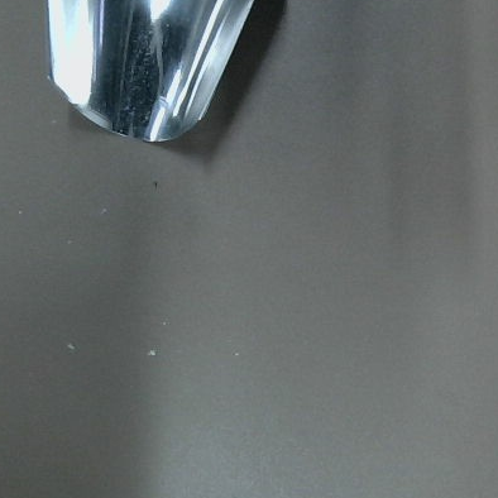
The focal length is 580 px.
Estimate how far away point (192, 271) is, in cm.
27.6
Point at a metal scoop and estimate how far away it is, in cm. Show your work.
Position in the image: (157, 33)
Opposite edges: (49, 46), (234, 46)
Size in pixels = 234 - 49 = 185 px
Physical size: about 8.0 cm
Depth = focal length * physical size / size in pixels = 580 * 8.0 / 185 = 25.1 cm
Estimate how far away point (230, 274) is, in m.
0.28
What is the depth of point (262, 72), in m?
0.28
